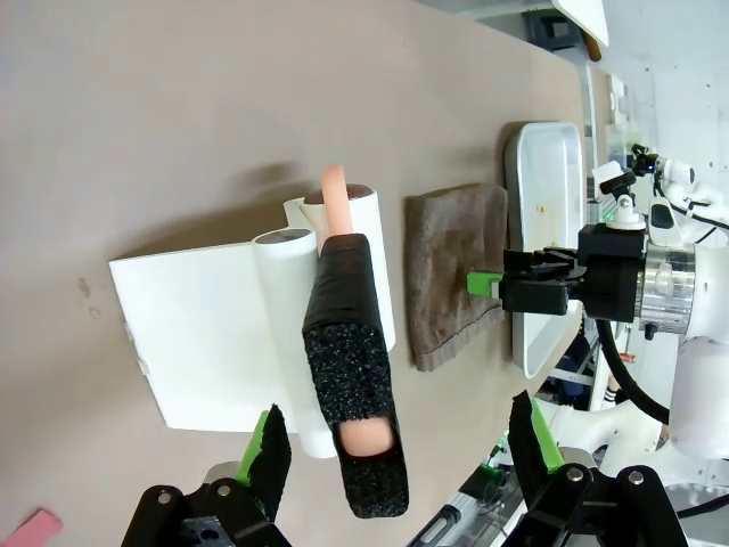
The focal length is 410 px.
the point at x=60, y=74 z-depth = 14 cm
the point at x=371, y=487 z distance from camera = 12 cm
the point at x=425, y=361 z distance from camera = 38 cm
